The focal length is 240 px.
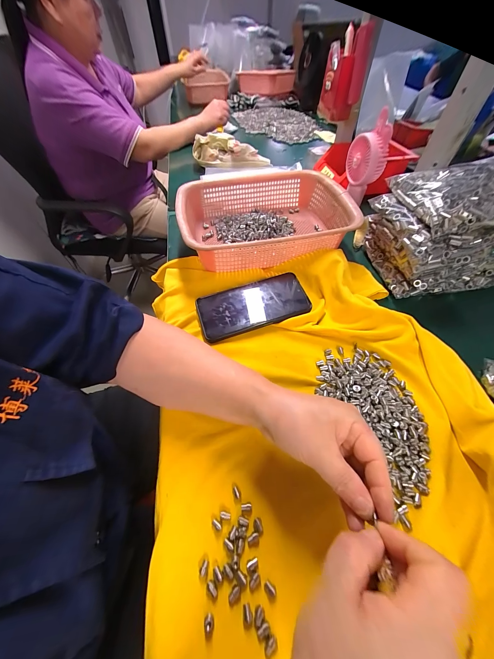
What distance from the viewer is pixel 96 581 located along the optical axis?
0.193 metres

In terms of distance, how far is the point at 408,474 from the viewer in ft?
0.792

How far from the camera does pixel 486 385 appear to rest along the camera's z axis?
0.284 metres

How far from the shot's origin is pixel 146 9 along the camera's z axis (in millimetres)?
1709

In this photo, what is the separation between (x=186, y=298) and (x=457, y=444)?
1.275 ft

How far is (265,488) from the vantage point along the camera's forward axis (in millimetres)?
235

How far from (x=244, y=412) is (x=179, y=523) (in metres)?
0.119

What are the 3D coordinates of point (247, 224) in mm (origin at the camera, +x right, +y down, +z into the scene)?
(1, -201, 457)

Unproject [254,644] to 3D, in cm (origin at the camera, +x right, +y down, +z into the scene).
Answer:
(0.6, 23.8, 17.9)

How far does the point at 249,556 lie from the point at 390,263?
42.9 centimetres

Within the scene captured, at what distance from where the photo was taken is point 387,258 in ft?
1.304

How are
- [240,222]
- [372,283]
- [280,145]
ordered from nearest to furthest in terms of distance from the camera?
1. [372,283]
2. [240,222]
3. [280,145]

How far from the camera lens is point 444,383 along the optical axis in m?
0.291

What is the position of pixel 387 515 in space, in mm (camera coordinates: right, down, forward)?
(94, 124, 158)

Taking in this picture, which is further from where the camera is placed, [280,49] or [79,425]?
[280,49]

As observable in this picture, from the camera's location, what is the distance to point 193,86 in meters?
1.000

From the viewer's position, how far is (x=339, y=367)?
0.309m

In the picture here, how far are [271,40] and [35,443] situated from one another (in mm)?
1792

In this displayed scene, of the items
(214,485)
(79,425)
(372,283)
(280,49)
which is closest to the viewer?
(79,425)

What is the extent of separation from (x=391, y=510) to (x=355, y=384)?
0.144 metres

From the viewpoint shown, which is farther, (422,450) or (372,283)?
(372,283)

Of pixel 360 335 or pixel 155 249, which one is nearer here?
pixel 360 335

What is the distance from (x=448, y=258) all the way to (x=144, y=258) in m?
1.391
